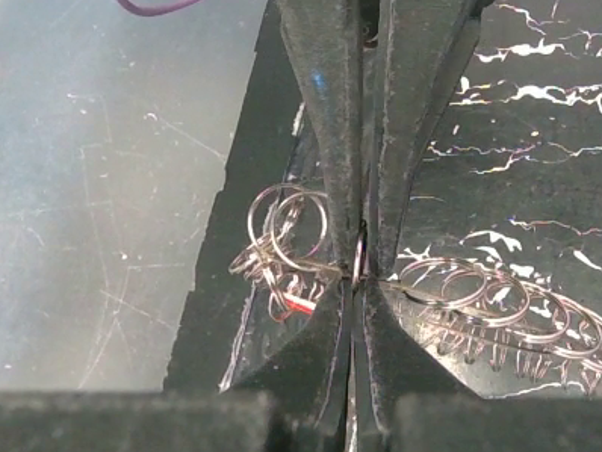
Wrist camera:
- Say the depth of the spot at pixel 384,165. [mm] Tell me briefly.
- About 125 mm from the camera.
- I want to know how far the spot at pixel 294,354 is from the spot at pixel 472,71. [mm] Tell me briefly.
- Straight line: 366 mm.
- Taking depth into account, what's the distance between the spot at pixel 24,150 and the spot at pixel 150,145 (mm)? Answer in a sentence.
- I get 151 mm.
